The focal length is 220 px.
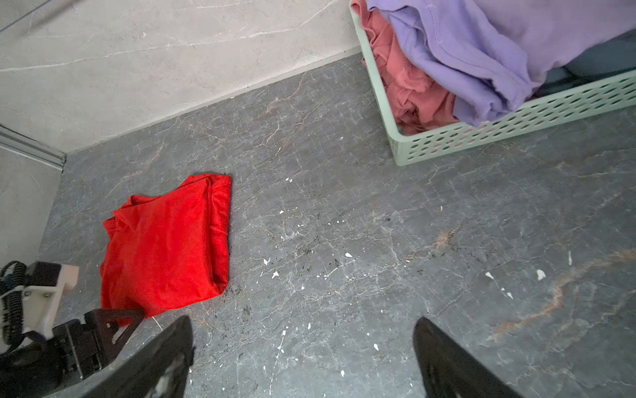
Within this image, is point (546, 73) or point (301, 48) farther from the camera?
point (301, 48)

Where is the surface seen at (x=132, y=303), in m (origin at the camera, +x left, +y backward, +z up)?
(0.290, -0.378, -0.166)

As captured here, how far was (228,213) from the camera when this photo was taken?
387mm

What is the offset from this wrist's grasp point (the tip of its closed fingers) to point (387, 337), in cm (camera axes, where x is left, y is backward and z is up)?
(-10.1, -17.3, -10.4)

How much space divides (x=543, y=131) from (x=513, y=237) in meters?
0.139

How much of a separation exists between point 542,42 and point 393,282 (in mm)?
291

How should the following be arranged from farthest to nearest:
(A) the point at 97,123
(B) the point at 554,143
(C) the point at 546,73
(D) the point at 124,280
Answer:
(A) the point at 97,123 > (D) the point at 124,280 > (B) the point at 554,143 > (C) the point at 546,73

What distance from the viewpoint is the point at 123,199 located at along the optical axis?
48.4cm

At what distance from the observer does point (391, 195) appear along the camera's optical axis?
31.6cm

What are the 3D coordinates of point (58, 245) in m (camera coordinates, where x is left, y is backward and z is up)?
(0.558, -0.505, -0.098)

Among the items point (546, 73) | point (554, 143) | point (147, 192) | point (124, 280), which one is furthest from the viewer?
point (147, 192)

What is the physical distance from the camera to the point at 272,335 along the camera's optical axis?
1.007 feet

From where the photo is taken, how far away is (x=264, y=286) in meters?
0.333

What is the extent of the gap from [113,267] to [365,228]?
1.489 feet

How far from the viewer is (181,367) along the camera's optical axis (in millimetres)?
84

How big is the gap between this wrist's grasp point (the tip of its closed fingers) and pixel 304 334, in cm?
23.3

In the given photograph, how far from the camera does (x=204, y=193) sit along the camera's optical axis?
0.394 meters

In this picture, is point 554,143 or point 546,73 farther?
point 554,143

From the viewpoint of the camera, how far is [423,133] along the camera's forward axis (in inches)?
9.55

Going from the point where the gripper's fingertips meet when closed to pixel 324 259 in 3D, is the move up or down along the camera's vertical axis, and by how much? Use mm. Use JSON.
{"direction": "down", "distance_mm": 30}

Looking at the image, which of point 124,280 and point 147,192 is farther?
point 147,192

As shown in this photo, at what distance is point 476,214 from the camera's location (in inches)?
10.94

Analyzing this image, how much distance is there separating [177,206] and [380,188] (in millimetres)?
355

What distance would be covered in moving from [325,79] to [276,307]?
37.4cm

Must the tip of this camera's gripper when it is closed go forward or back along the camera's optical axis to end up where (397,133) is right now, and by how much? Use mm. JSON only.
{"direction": "forward", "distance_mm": 157}

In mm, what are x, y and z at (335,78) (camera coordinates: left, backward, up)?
(-57, -409, 208)

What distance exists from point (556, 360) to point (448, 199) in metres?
0.176
